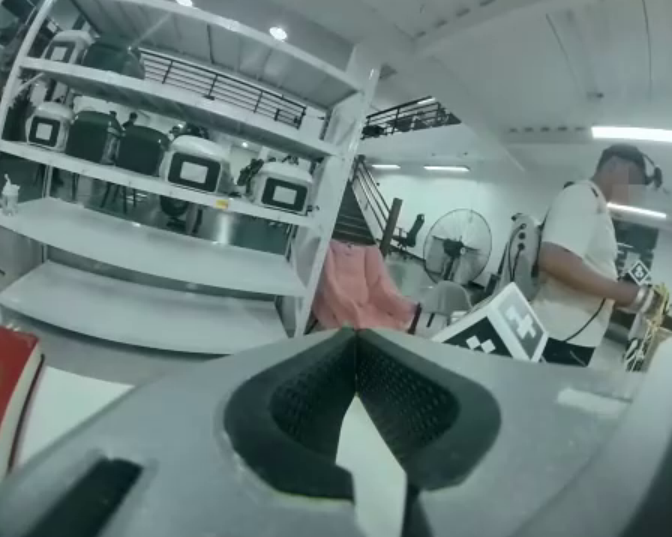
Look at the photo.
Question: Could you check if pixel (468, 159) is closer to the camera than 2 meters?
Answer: No

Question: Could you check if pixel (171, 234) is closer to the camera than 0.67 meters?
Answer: No

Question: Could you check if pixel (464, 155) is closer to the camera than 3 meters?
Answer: No

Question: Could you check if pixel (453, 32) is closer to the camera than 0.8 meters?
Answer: No

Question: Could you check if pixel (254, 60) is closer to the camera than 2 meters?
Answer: Yes

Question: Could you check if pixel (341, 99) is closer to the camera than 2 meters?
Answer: Yes

